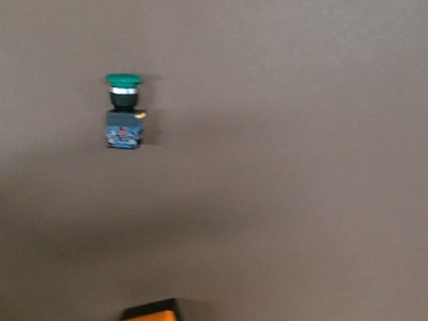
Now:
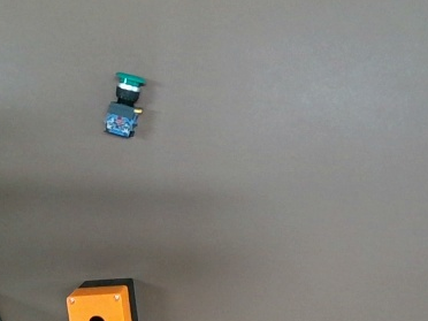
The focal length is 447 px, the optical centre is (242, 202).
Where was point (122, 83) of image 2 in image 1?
[115, 87]
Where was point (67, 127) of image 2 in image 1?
[65, 148]
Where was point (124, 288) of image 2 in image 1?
[168, 313]
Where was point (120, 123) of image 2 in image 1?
[123, 134]
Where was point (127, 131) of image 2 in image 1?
[133, 142]
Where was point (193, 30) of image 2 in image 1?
[184, 4]
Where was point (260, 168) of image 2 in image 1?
[294, 152]
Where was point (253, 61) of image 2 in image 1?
[263, 27]
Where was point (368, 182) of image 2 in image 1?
[424, 143]
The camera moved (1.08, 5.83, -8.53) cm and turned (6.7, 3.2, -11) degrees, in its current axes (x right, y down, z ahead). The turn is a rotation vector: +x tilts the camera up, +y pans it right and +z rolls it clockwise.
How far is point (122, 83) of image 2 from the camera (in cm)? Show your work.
Same point in image 1: (115, 87)
Lens distortion: small
Without the rotation = (115, 87) rotated by (-6.7, -3.2, 11) degrees = (111, 116)
Shift in y = 116 - 83 = 33 px
Pixels from centre = 116 - 202 = -86 px
Depth = (focal length · move down - pixels from centre · move ahead) / shift = (447 · 5.83 - (-86) · (-8.53)) / 33 = (2606.01 - 733.58) / 33 = 1872.43 / 33 = 56.7 cm
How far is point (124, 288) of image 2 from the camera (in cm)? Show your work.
Same point in image 1: (168, 313)
Lens distortion: small
Without the rotation = (168, 313) rotated by (-6.7, -3.2, 11) degrees = (113, 352)
Shift in y = 352 - 288 = 64 px
Pixels from centre = 352 - 202 = 150 px
Depth = (focal length · move down - pixels from centre · move ahead) / shift = (447 · 5.83 - 150 · (-8.53)) / 64 = (2606.01 - (-1279.5)) / 64 = 3885.51 / 64 = 60.7 cm
